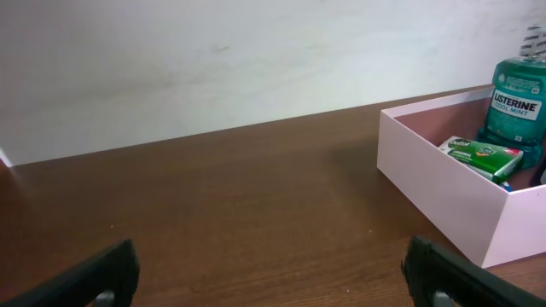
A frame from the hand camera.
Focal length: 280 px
How far does the TCP still need to travel forward to reach the level of the mouthwash bottle seen at (514, 127)? approx. 268 millimetres
How far do the fingertips need to slide left or right to match up with the mouthwash bottle seen at (514, 127)? 315 millimetres to the right
